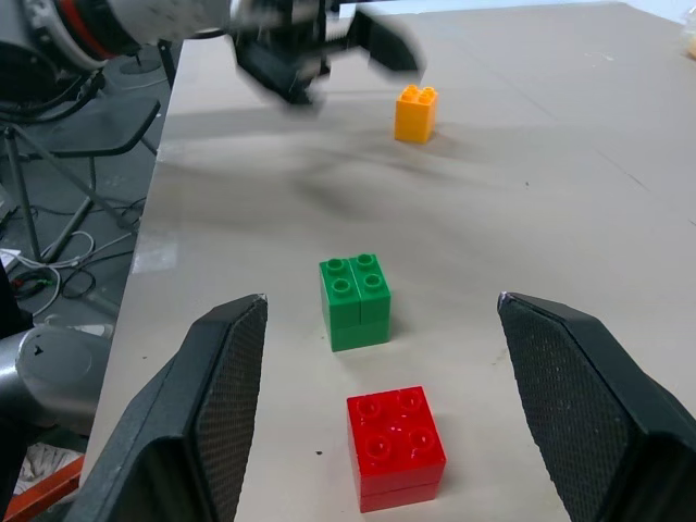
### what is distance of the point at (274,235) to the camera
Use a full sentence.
The camera is separated from the point at (274,235) by 11.2 inches.

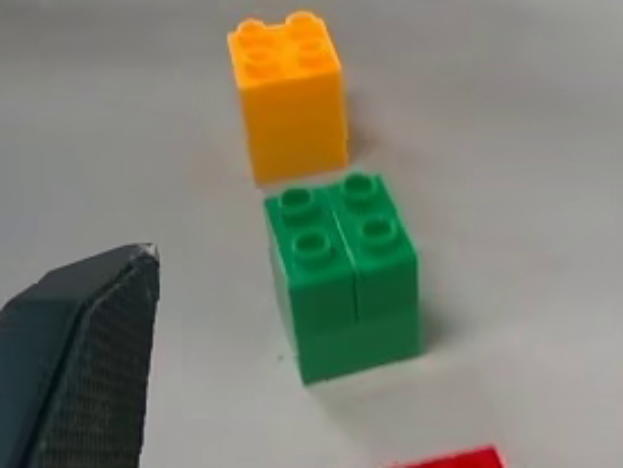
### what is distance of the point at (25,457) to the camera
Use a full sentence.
The camera is separated from the point at (25,457) by 2.5 inches.

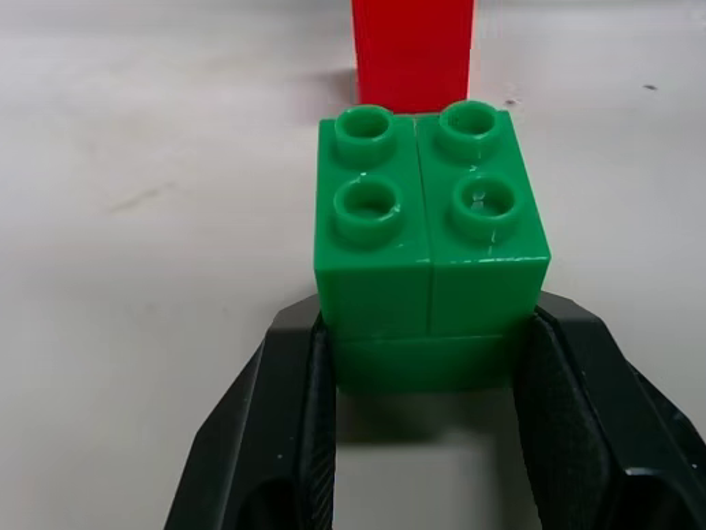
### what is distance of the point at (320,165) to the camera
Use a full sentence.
The camera is separated from the point at (320,165) by 3.5 inches.

